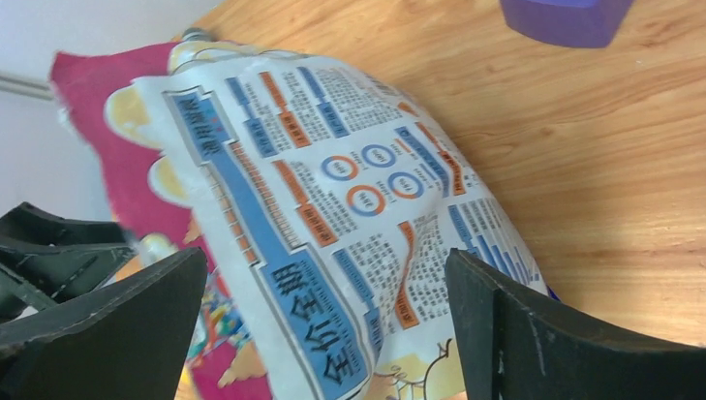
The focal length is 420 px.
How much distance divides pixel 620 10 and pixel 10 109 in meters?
1.014

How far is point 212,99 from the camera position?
261mm

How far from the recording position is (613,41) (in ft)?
1.155

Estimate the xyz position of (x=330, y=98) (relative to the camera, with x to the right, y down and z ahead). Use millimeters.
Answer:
(-16, -72, 296)

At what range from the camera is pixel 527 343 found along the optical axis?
8.3cm

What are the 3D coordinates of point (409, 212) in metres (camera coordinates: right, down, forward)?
(0.034, 0.008, 0.259)

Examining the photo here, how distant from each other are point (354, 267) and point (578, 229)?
232 millimetres

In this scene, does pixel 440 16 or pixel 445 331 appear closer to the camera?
pixel 445 331

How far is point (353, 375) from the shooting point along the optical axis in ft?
0.657

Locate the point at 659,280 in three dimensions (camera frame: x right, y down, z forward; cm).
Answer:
(23.6, 6.2, 32.6)

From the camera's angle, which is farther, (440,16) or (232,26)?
(232,26)

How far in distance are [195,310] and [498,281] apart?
0.095 m

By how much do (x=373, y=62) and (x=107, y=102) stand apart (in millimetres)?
319

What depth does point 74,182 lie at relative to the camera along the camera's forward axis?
875 millimetres

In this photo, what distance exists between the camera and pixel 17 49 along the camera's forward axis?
724mm

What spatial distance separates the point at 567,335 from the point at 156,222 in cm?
19.6

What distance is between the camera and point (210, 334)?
0.188m

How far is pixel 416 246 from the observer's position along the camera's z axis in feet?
0.862

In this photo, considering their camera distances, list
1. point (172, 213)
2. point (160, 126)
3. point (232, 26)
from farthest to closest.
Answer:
1. point (232, 26)
2. point (160, 126)
3. point (172, 213)

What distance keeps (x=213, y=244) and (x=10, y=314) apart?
309 mm

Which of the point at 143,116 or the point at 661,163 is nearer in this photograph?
the point at 143,116

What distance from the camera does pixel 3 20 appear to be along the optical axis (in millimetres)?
642

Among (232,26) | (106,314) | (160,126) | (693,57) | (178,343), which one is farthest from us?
(232,26)
